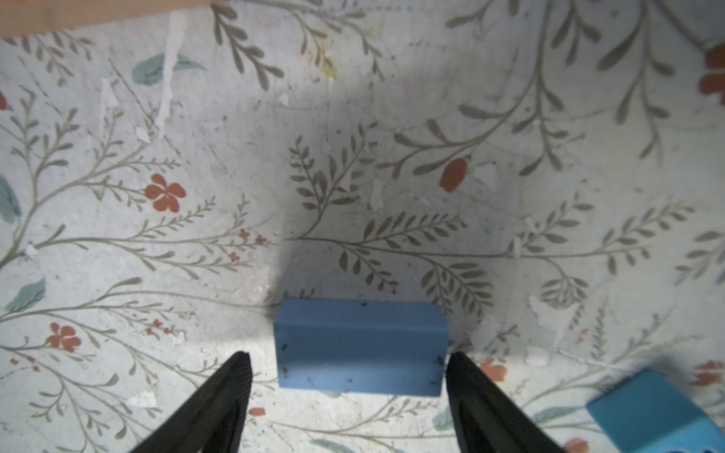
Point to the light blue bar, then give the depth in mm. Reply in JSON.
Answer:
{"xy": [358, 345], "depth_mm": 88}

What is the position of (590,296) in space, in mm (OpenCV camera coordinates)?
(89, 26, 93)

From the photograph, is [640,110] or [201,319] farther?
[201,319]

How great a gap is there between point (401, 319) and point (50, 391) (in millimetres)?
177

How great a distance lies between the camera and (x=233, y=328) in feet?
0.353

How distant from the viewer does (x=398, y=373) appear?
0.090m

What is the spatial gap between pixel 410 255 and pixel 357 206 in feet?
0.085

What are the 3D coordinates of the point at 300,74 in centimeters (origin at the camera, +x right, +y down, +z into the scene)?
(-1.5, -4.3, 7.9)

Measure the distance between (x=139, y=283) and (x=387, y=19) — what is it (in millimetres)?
129

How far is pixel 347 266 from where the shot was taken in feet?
0.316

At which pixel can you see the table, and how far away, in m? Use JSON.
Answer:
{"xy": [353, 177], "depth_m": 0.087}

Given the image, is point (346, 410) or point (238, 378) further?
point (346, 410)

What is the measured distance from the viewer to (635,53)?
0.072 m

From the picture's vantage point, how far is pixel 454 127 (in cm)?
8.0

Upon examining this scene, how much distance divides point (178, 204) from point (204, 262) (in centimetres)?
2.2

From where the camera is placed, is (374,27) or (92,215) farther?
(92,215)

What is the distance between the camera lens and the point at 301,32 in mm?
76

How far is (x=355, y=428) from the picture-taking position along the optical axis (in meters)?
0.120

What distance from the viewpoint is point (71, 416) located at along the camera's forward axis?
0.130 m
